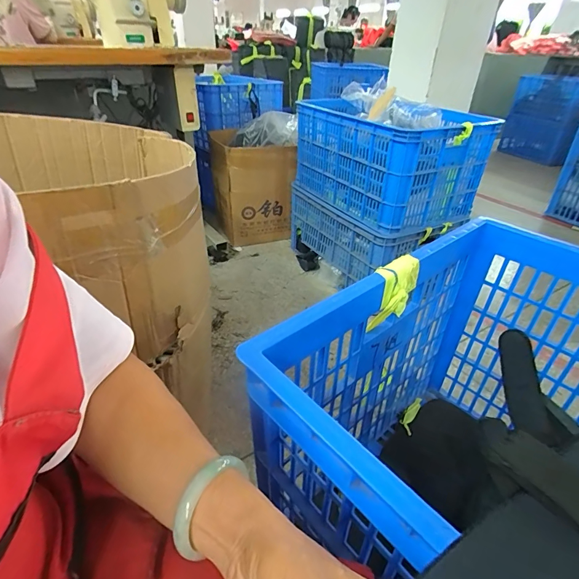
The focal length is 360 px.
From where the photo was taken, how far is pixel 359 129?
105.0cm

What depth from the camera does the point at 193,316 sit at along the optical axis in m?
0.613

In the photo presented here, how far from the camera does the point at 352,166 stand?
1128 millimetres

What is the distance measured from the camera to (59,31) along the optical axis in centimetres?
215.4

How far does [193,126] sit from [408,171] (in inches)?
29.47

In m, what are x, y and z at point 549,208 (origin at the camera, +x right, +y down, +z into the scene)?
(1.400, -0.439, 1.954)

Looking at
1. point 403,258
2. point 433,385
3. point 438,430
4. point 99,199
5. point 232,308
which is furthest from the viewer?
point 232,308

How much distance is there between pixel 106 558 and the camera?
0.258 m

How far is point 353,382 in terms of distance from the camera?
63.9 cm

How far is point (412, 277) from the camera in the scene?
23.44 inches

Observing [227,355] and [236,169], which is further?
[236,169]

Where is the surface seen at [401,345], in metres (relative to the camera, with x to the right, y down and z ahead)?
(0.221, 0.109, 0.713)

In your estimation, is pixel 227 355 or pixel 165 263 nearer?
pixel 165 263

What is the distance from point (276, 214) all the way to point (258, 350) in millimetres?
1220

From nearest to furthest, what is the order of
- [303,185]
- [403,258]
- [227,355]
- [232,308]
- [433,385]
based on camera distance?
1. [403,258]
2. [433,385]
3. [227,355]
4. [232,308]
5. [303,185]

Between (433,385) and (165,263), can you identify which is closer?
(165,263)

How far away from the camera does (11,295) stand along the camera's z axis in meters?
0.195

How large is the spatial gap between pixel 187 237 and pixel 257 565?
0.448 meters

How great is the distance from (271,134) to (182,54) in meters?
0.484

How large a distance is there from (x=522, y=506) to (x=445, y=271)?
1.806 ft

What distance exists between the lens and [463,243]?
698mm

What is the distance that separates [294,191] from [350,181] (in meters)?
0.333

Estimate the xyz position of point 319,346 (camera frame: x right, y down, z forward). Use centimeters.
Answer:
(4.1, 8.0, 50.2)
